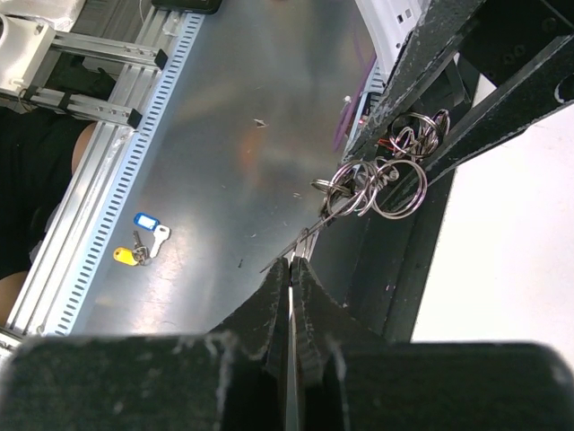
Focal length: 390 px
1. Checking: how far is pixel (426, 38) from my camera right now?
Roughly 128 mm.
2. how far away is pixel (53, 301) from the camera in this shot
Roughly 647 mm.
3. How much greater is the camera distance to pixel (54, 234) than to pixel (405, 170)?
Roughly 526 mm.
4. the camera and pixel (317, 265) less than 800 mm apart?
Yep.
